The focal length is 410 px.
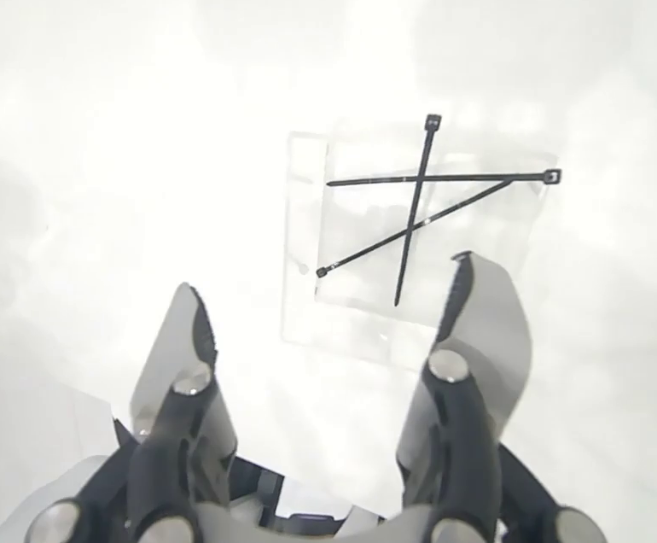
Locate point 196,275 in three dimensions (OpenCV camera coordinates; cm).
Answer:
(-7.7, 0.3, 22.8)

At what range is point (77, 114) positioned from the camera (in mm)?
215

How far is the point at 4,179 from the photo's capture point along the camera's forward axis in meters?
0.248

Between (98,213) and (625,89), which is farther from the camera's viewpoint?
(98,213)

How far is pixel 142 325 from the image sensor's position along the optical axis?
25.5 centimetres

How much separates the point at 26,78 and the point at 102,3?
69 millimetres

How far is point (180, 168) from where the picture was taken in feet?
0.679

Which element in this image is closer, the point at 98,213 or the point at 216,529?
the point at 216,529

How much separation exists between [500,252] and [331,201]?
81 millimetres

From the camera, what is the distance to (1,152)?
0.241 meters

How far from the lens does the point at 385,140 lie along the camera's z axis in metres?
0.172

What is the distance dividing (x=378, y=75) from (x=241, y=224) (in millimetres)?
98

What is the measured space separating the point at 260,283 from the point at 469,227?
112mm

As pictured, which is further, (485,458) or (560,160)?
(560,160)

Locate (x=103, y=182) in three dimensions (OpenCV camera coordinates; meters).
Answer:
(-0.131, -0.052, 0.225)

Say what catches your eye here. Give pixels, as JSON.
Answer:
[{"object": "small clear tray", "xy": [301, 232]}]

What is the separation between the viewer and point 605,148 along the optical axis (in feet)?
0.492

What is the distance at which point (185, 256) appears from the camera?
0.739ft
